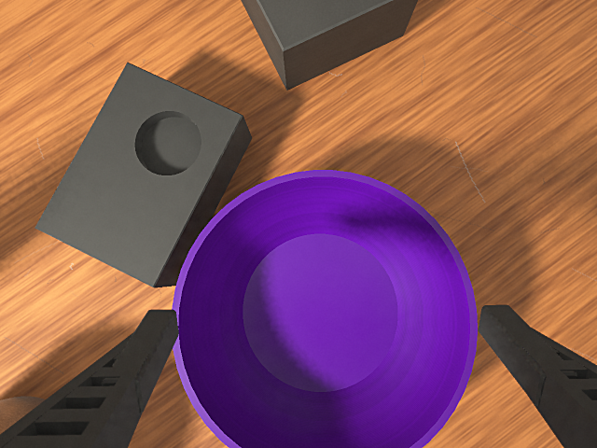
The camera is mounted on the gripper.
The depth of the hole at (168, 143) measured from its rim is 0.7 cm.
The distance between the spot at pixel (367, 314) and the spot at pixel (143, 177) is 11.2 cm.
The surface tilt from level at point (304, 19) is 0 degrees.
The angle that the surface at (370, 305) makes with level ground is 0 degrees.
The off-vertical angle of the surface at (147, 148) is 90 degrees.
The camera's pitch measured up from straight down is 7 degrees.
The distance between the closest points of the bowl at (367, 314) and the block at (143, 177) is 1.0 cm.
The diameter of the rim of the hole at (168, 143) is 2.8 cm.
